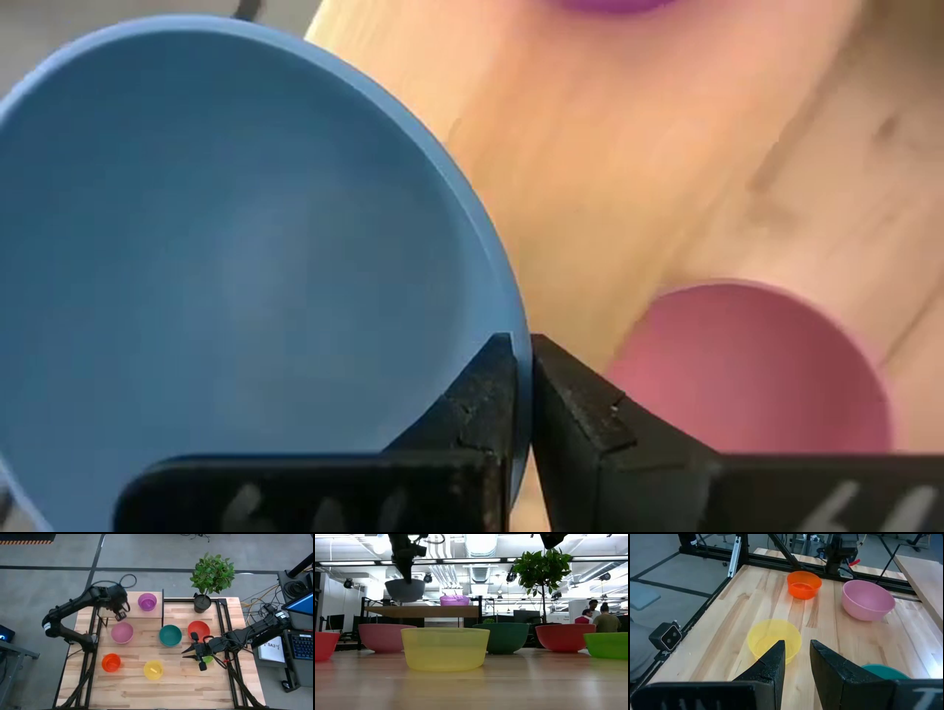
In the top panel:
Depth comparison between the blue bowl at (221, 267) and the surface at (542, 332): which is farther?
surface at (542, 332)

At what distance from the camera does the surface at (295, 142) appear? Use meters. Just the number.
0.127

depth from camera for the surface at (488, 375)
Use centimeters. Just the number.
8.2

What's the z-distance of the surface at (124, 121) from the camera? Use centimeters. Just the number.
11.8

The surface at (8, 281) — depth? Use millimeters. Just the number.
124

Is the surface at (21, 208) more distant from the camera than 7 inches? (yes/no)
No.

